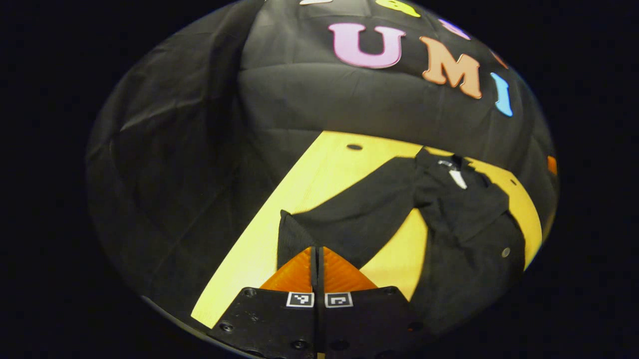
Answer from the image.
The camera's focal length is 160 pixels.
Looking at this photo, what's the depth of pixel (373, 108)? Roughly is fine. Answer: 534 millimeters.
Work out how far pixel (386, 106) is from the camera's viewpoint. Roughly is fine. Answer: 514 millimeters.
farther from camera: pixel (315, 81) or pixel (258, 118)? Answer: Pixel (258, 118).
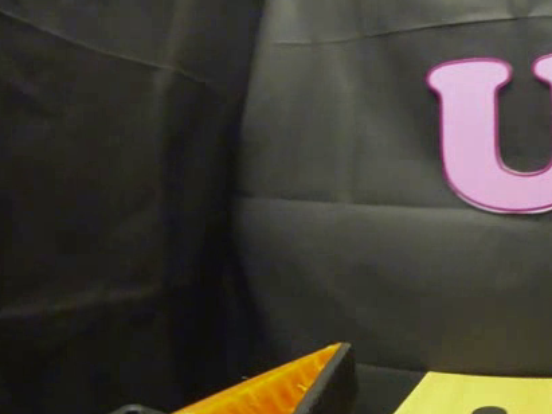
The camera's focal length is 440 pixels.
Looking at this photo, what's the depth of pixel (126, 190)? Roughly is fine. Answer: 637 millimeters.
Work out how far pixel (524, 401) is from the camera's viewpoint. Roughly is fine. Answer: 507 millimeters.
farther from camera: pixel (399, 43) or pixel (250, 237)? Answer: Pixel (250, 237).
